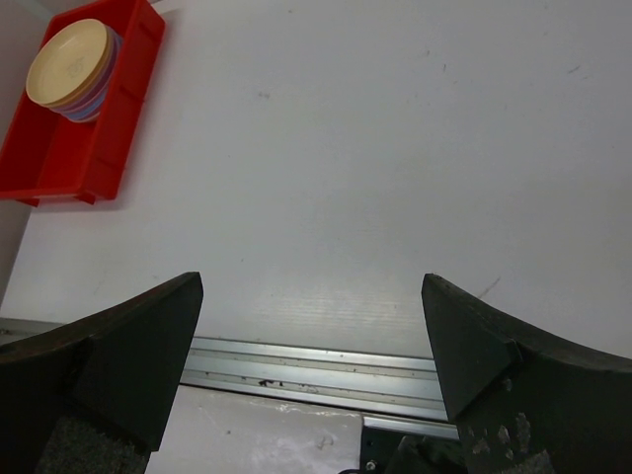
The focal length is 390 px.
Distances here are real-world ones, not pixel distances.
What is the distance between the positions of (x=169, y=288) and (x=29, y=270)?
796 millimetres

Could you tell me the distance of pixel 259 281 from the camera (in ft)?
1.714

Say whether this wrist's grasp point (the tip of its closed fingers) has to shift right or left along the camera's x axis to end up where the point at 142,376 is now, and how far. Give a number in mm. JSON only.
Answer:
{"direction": "left", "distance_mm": 43}

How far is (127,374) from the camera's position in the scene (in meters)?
0.096

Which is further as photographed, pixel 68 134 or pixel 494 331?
pixel 68 134

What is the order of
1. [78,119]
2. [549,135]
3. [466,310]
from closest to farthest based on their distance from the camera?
[466,310] → [549,135] → [78,119]

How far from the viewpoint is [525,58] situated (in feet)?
1.537

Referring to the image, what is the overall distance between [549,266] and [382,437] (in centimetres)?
24.8

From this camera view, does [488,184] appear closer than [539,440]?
No

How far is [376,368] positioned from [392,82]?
37.6cm

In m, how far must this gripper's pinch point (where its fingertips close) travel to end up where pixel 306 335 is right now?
0.341

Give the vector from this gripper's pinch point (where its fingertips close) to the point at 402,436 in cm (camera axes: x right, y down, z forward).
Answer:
(8.6, 18.9, 24.7)

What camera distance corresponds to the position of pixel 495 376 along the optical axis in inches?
3.39

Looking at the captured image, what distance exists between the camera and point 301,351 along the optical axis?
471mm

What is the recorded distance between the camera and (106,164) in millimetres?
657

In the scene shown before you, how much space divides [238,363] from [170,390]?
0.401 m

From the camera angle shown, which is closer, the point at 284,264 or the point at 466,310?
the point at 466,310

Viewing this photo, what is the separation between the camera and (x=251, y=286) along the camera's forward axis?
0.525m

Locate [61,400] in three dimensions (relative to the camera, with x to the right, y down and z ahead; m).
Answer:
(-0.050, 0.031, 0.072)

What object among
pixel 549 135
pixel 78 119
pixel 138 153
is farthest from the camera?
pixel 78 119

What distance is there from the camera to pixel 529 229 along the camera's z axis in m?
0.410

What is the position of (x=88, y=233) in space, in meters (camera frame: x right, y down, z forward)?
(-0.426, -0.001, 0.692)

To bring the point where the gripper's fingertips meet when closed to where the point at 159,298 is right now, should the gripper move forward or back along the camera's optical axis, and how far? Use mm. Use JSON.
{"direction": "back", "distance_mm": 35}

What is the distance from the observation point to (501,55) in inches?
18.98

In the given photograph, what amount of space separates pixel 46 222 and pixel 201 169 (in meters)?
0.375

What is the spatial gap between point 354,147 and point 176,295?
17.06 inches

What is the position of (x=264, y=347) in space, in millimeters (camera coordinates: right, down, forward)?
(-77, 144, 493)
